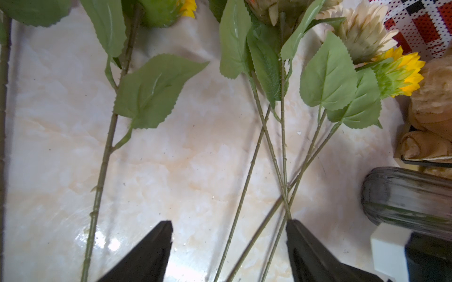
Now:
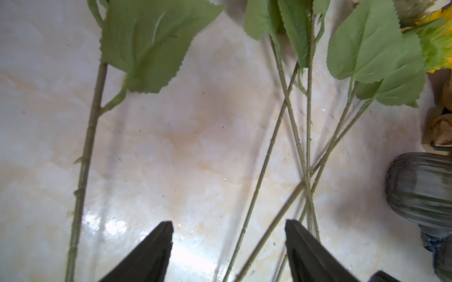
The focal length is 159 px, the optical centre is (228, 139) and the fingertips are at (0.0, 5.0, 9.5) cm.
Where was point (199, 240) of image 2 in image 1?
[191, 251]
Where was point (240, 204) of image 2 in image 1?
[227, 218]
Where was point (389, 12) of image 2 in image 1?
[344, 55]
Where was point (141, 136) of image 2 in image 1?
[142, 164]
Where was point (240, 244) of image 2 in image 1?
[226, 254]
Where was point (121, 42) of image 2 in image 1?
[129, 99]
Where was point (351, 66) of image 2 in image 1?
[319, 95]
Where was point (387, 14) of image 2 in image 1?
[342, 56]
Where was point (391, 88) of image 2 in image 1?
[355, 113]
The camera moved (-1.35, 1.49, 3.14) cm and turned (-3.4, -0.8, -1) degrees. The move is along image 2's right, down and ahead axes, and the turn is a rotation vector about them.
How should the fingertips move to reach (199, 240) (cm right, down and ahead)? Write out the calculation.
Same point in image 1: (191, 251)
Lens distortion: small
Without the rotation = (191, 251) rotated by (3.4, 0.8, 1) degrees = (193, 237)
Disparity in x = 193 − 199 = -6 px, too small to triangulate
Estimated depth ≈ 15.2 cm
Right of the camera ≈ -2.8 cm
Down from the camera ≈ 9.1 cm
Offset = (right, down, depth) − fingertips = (-2.8, 9.1, 15.2) − (0.0, 5.0, 9.5) = (-2.8, 4.1, 5.7) cm
Between the fingers? no
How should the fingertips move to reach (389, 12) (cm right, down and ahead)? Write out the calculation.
Same point in image 1: (344, 55)
Lens distortion: small
Without the rotation = (344, 55) rotated by (3.4, 0.8, 1) degrees = (353, 44)
Disparity in x = 353 − 389 = -36 px
Pixels from centre = 353 − 228 = 125 px
Depth = (focal length × move right − pixels from centre × move ahead) / disparity = (159 × (-1.35) − 125 × 3.14) / (-36) = (-214.65 − 392.5) / (-36) = -607.15 / (-36) = 16.9 cm
Right of the camera ≈ 17.2 cm
Down from the camera ≈ -12.7 cm
Offset = (right, down, depth) − fingertips = (17.2, -12.7, 16.9) − (0.0, 5.0, 9.5) = (17.2, -17.7, 7.4) cm
Between the fingers? no
